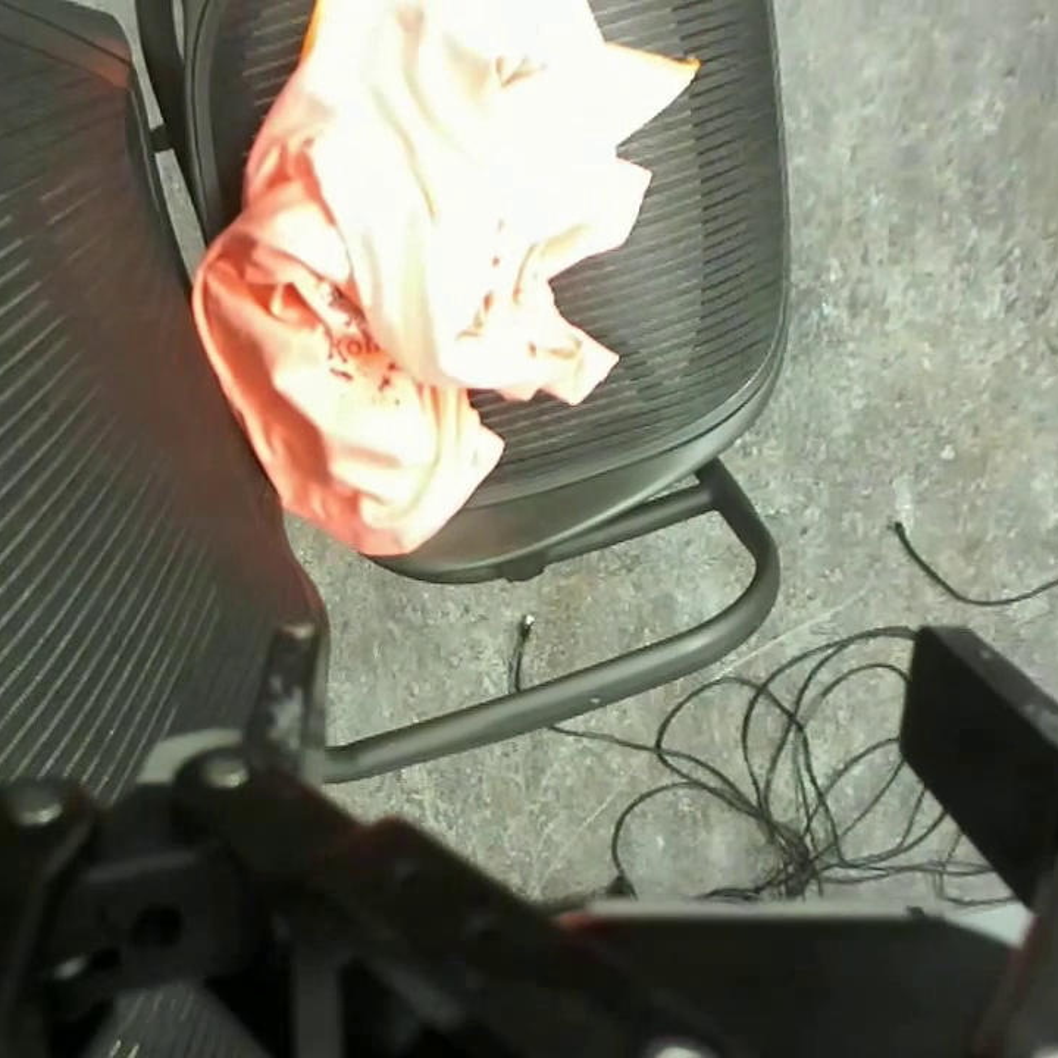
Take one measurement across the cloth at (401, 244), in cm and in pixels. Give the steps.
True size ~ 24.8 cm
Endpoints: (246, 176), (558, 313)
Apparent size = sqrt((558 - 246)**2 + (313 - 176)**2) = 341 px
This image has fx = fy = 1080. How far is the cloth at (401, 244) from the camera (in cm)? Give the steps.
Distance from the camera = focal length * true size / apparent size = 1080 * 24.8 / 341 = 78.5 cm
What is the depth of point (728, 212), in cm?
84.2
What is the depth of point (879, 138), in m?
1.283
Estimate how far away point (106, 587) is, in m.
0.533
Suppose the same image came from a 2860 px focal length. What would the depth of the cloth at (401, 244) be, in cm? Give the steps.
Distance from the camera = focal length * true size / apparent size = 2860 * 24.8 / 341 = 208.0 cm
